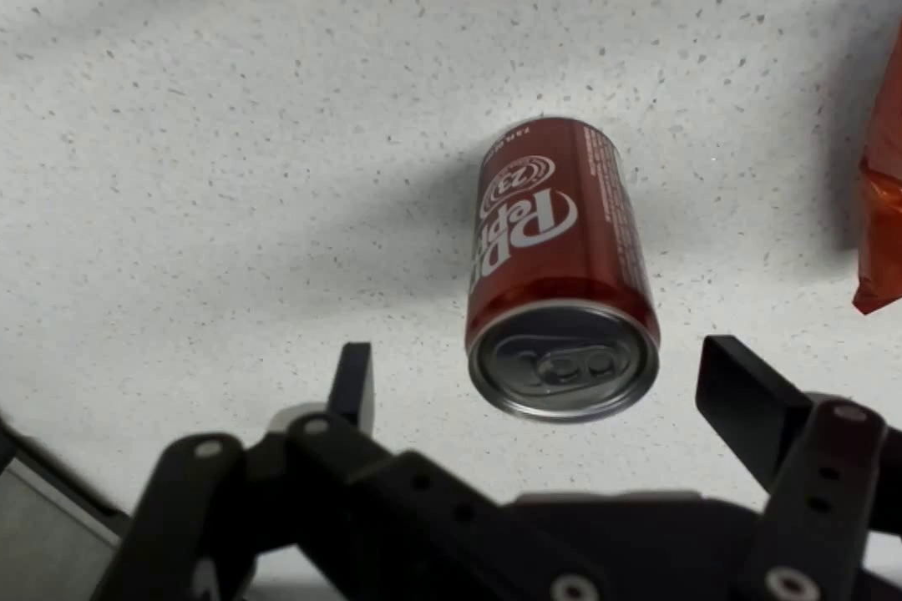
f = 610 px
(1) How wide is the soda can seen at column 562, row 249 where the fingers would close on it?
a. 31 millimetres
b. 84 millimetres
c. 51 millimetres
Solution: c. 51 millimetres
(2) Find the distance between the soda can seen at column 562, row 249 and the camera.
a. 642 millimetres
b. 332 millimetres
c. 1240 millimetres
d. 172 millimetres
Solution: d. 172 millimetres
